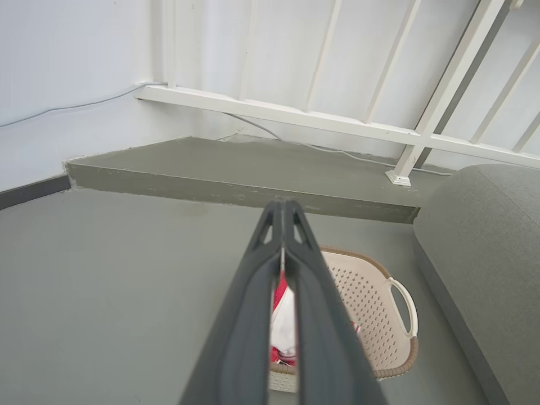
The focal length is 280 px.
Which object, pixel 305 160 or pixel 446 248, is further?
pixel 305 160

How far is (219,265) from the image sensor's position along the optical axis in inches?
25.26

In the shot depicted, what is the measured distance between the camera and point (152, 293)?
555mm

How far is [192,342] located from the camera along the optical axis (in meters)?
0.500

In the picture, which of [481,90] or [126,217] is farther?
[481,90]

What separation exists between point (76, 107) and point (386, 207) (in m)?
0.894

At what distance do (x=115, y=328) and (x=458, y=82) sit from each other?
104.3cm

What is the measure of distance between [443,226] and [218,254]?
20.56 inches

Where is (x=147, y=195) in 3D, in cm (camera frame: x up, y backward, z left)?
(2.1, -77.3, 34.8)

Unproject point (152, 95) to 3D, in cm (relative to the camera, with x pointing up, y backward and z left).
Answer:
(29.3, -73.1, 31.9)

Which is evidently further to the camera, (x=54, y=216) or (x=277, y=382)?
(x=54, y=216)

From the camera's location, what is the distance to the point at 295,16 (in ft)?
2.797

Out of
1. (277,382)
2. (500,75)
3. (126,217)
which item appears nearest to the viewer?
(277,382)

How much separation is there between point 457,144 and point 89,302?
1.106 m

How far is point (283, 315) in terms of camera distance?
49.1cm

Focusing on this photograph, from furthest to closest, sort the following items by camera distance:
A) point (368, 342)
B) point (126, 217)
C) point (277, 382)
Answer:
point (126, 217)
point (368, 342)
point (277, 382)

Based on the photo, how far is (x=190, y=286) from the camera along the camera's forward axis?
585 millimetres

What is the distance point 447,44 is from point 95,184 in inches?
47.36

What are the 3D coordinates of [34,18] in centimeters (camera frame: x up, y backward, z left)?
(35.4, -48.9, 45.5)

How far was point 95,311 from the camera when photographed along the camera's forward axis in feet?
1.666

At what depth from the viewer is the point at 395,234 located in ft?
2.788

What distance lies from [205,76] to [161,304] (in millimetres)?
681

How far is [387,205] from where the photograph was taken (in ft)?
2.806
